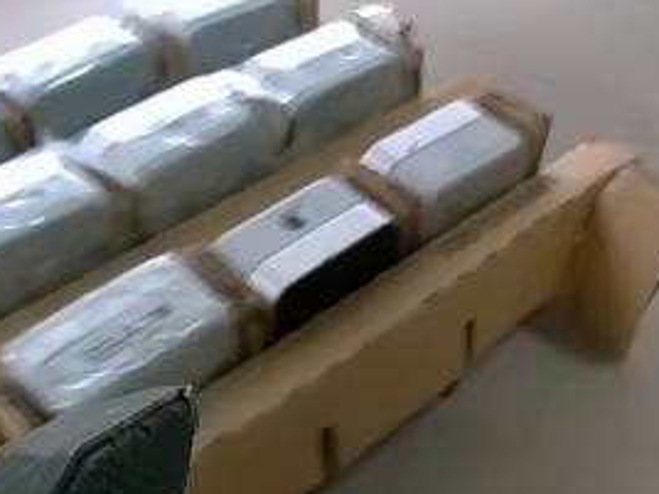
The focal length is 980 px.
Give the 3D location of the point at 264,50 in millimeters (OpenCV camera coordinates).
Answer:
(-17, -53, 272)

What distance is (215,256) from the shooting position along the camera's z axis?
0.21 meters

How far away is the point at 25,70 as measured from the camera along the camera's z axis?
243 mm

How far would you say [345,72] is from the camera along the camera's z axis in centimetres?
24.7

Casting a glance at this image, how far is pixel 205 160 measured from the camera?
22.7 centimetres

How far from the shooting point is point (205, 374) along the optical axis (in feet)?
0.64

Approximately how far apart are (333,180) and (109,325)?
0.207 ft

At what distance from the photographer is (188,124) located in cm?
23.0

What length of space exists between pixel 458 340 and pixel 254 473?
61 mm

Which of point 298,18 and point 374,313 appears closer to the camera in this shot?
point 374,313

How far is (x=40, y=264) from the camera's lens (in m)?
0.21

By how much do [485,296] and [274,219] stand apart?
5.2 cm

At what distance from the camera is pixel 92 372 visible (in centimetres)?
18.3

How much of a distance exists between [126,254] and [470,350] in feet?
0.27

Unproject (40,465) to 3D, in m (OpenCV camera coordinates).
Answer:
(-0.022, 0.017, 0.077)

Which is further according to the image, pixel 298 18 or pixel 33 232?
pixel 298 18

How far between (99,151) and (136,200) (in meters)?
0.02

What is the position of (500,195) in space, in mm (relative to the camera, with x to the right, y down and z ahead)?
(43, -13, 240)

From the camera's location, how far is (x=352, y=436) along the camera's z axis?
0.690 ft
